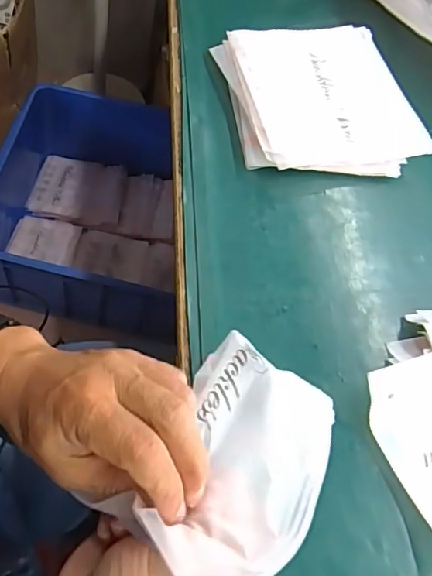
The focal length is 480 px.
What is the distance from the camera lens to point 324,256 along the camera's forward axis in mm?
467

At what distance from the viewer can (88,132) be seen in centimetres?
119.0

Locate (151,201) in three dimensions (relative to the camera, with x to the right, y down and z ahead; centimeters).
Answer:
(-18.5, -24.8, 129.0)

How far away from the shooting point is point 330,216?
48.7 cm

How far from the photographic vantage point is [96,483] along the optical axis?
0.281 m

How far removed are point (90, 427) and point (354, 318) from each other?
267 millimetres

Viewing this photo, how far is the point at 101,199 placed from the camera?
1266 millimetres

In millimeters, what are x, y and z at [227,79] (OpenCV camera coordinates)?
(11, -238, 517)

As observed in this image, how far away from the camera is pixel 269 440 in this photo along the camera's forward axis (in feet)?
1.015

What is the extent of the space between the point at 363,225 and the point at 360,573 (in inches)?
10.69

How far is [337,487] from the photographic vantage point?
0.395 meters

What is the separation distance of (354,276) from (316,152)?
127 mm

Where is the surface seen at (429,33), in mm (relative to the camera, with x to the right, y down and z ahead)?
(246, -308, 583)

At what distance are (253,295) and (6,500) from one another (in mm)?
301

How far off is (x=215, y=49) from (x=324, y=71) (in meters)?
0.125

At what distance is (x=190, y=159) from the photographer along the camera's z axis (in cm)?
47.2

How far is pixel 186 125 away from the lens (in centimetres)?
48.5
